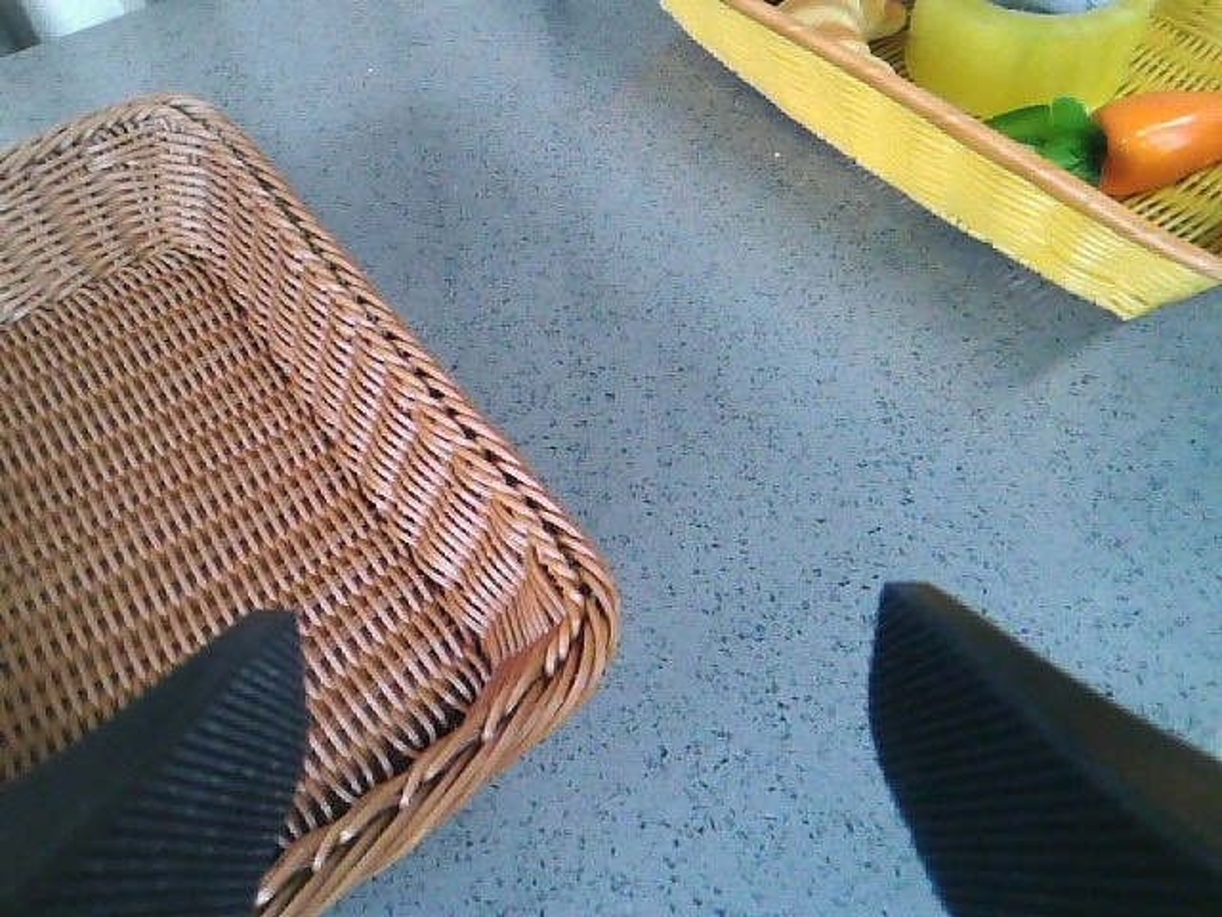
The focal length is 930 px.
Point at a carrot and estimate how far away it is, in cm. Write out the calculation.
Location: (1165, 134)
Edges: (1157, 93), (1162, 186)
Size in the image = √((1162 - 1157)² + (186 - 93)²) = 93 px
Actual size ≈ 4.0 cm
Depth = focal length × actual size / size in the image = 930 × 4.0 / 93 = 40.0 cm
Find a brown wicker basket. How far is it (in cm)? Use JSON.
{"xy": [231, 434], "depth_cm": 37.0}
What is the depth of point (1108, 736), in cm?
7.3
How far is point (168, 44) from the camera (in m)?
0.558
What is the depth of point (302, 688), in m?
0.105
